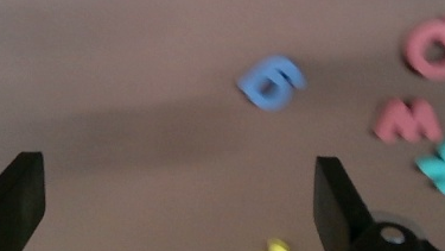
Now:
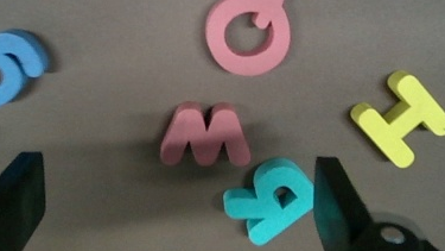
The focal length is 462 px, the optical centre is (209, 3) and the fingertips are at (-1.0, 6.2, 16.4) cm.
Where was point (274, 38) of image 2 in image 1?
out of view
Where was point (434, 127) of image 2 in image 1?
out of view
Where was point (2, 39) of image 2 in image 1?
[277, 62]
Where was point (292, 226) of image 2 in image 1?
out of view
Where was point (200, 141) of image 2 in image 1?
[405, 124]
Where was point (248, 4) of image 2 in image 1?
[435, 29]
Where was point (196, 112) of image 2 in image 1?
[401, 105]
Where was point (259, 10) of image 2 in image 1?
out of view
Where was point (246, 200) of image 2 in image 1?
[436, 164]
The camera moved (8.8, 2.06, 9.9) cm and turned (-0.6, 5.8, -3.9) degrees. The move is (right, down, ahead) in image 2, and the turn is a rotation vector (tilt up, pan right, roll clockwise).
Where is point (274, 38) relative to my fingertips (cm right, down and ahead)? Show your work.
In image 1: out of view, so can't triangulate
Depth ≈ 17.7 cm
Right of the camera = (x - centre x) * depth / focal length = (274 - 209) * 17.7 / 462 = 2.5 cm
Down from the camera = (y - centre y) * depth / focal length = (38 - 3) * 17.7 / 462 = 1.3 cm
From the fingertips = (right, down, depth) - fingertips = (2.5, 1.3, 17.7) - (-1.0, 6.2, 16.4) = (3.5, -4.9, 1.3) cm
Between the fingers? no
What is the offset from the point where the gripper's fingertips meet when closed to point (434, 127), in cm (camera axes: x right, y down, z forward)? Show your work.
In image 1: out of view, so can't triangulate
Depth ≈ 18.6 cm
Right of the camera = (x - centre x) * depth / focal length = (434 - 209) * 18.6 / 462 = 9.1 cm
Down from the camera = (y - centre y) * depth / focal length = (127 - 3) * 18.6 / 462 = 5.0 cm
From the fingertips = (right, down, depth) - fingertips = (9.1, 5.0, 18.6) - (-1.0, 6.2, 16.4) = (10.1, -1.2, 2.2) cm
Between the fingers? no
